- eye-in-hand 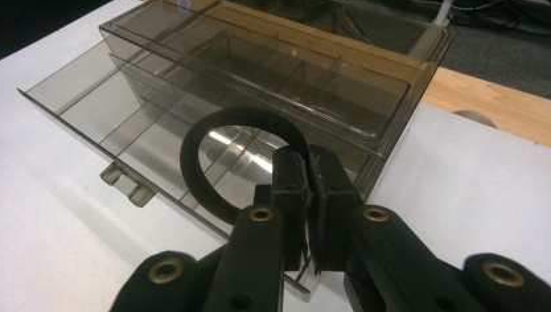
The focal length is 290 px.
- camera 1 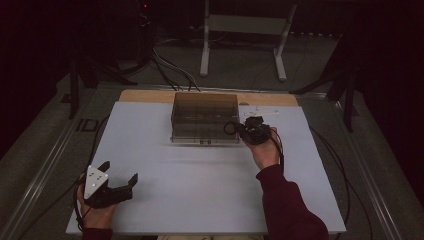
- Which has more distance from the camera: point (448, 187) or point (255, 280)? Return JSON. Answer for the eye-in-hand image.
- {"value": "point (448, 187)"}
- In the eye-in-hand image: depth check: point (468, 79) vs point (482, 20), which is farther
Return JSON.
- {"value": "point (482, 20)"}
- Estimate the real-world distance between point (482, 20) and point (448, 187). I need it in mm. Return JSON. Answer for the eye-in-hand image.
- {"value_mm": 1758}
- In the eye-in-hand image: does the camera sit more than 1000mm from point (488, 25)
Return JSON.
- {"value": true}
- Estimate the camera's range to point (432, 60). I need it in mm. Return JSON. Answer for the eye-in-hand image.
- {"value_mm": 180}
